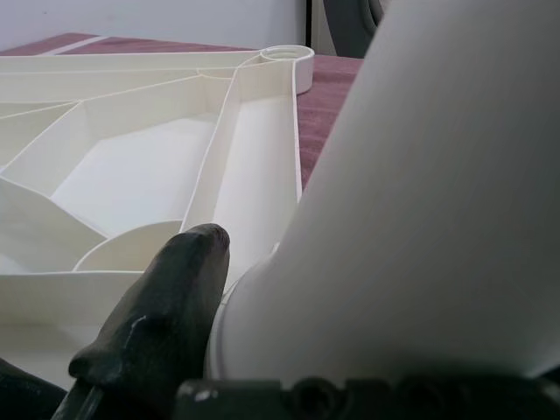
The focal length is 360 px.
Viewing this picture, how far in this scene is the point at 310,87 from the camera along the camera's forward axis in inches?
14.62

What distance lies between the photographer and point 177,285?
65mm

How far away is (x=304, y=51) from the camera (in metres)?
0.36

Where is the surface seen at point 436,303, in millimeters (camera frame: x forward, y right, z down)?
(61, 27, 17)

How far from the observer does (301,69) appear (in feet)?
1.12

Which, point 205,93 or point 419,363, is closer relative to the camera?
point 419,363

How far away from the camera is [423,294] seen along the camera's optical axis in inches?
2.43

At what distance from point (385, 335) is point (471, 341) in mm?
15

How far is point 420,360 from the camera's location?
6.5 cm

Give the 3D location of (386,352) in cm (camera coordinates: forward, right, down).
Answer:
(6.8, 2.0, 2.8)

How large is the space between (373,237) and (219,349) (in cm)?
3.8

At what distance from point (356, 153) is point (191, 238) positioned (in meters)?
0.04

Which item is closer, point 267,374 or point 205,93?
point 267,374

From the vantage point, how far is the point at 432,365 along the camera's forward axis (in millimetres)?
64

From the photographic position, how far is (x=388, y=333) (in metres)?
0.07

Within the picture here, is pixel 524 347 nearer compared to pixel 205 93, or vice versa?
pixel 524 347

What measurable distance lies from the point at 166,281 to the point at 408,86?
2.10 inches
